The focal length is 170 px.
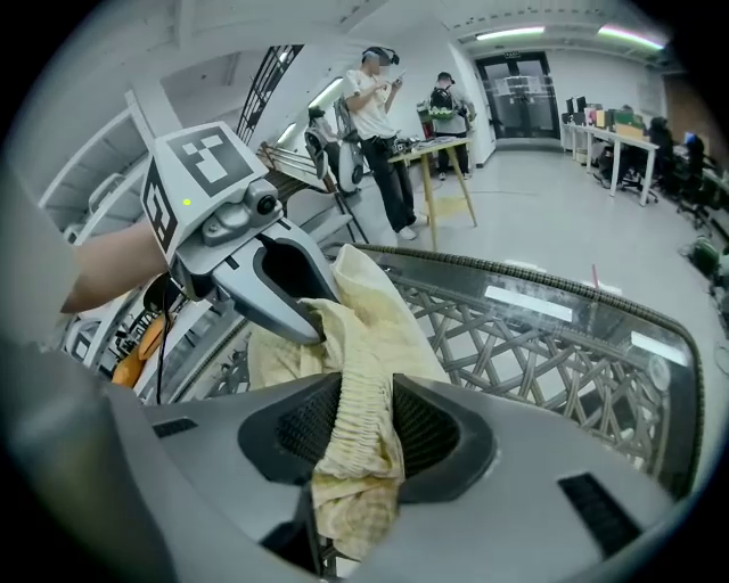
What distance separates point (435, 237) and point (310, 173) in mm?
3993

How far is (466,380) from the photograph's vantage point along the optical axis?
123 millimetres

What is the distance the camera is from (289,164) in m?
3.770

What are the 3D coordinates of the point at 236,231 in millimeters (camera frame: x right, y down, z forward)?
(-100, -45, 109)

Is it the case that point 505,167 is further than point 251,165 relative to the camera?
Yes

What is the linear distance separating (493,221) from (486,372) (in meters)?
1.679

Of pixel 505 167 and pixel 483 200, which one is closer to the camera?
pixel 483 200

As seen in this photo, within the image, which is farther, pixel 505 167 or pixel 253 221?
pixel 505 167

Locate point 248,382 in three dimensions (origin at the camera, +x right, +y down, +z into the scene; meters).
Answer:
(-0.179, 0.139, 0.214)

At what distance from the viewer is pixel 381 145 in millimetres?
1046

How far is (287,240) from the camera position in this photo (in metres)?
0.150

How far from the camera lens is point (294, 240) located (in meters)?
0.155

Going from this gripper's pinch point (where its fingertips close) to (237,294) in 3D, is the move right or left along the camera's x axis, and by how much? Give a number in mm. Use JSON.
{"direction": "left", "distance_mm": 87}

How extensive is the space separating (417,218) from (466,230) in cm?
58.7

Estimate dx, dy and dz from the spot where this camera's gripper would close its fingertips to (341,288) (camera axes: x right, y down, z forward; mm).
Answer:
(-19, -55, 62)

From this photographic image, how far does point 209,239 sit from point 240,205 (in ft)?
0.125

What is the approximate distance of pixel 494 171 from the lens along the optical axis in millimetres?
2054

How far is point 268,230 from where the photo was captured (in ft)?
0.460

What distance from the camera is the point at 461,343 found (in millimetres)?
144

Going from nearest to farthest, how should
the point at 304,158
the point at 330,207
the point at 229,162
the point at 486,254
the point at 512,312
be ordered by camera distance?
the point at 229,162
the point at 512,312
the point at 486,254
the point at 330,207
the point at 304,158

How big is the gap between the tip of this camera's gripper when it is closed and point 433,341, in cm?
8.9

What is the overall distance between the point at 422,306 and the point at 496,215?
173.9 cm

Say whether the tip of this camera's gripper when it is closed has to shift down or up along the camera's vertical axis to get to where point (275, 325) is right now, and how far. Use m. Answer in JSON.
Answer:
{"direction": "up", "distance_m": 0.026}

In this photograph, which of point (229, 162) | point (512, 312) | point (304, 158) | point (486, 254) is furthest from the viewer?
point (304, 158)

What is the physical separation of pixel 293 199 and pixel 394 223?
36.56 inches

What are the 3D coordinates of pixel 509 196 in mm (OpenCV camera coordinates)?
(1576, -1045, 1437)

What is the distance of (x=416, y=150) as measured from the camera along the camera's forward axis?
2.901 ft
